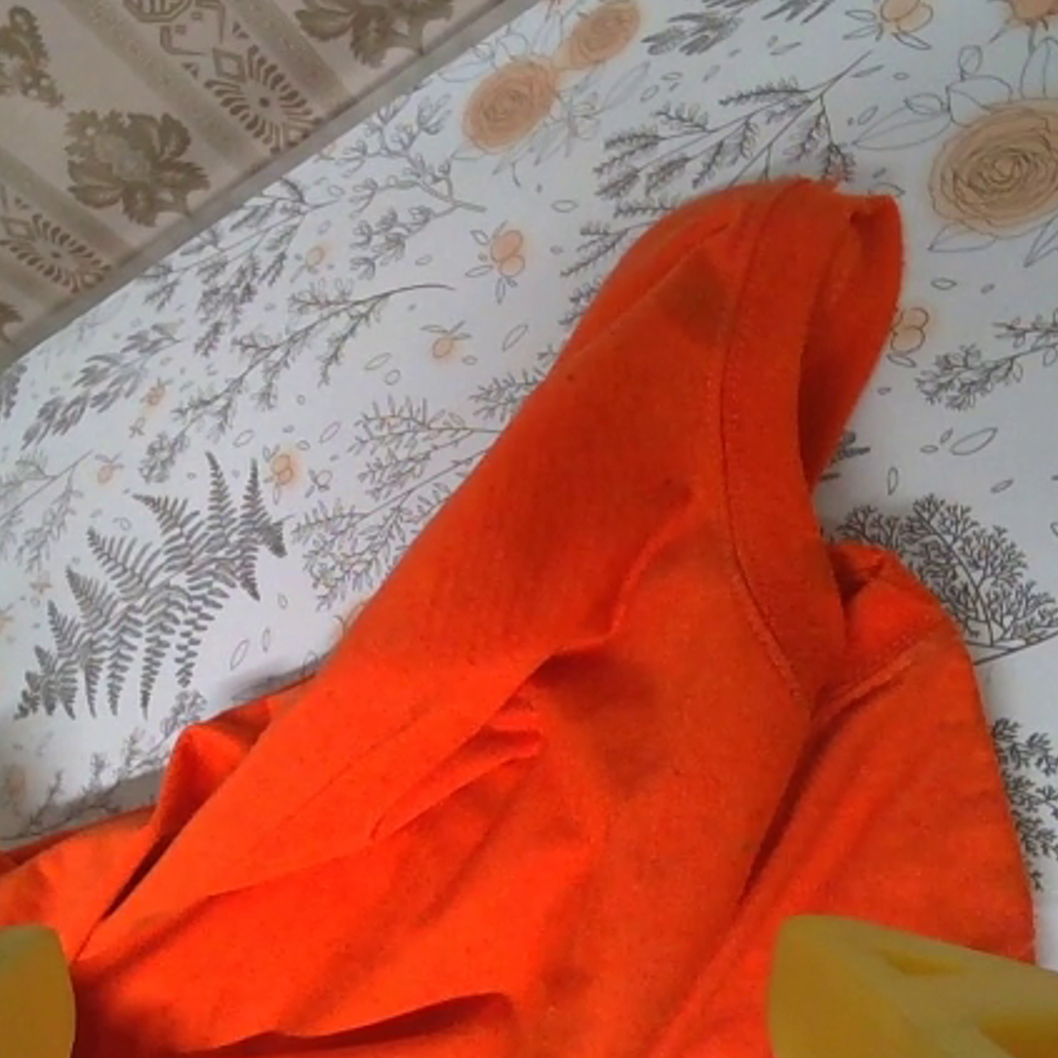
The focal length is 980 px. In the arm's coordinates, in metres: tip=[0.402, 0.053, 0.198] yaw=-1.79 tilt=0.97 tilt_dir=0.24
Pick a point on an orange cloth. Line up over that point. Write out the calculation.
Orange cloth: at (431, 931)
Where the gripper would land: (823, 975)
Error right in the picture ≈ -0.100 m
Error up in the picture ≈ 0.015 m
Picture right, in the arm's axes = (cos(yaw), sin(yaw)) = (cos(-1.79), sin(-1.79)) = (-0.217, -0.976)
Picture up, in the arm's axes = (-sin(yaw), cos(yaw)) = (0.976, -0.217)
Move = error right · picture right + error up · picture up = -0.100 · (-0.217, -0.976) + 0.015 · (0.976, -0.217) = (0.036, 0.094) m
New position = tip + move = (0.402, 0.053) + (0.036, 0.094) = (0.438, 0.147) m
Length of the move = √(0.036² + 0.094²) = 0.101 m
Lined up before moving (within 0.02 m)? 0.101 ≥ 0.02, so no
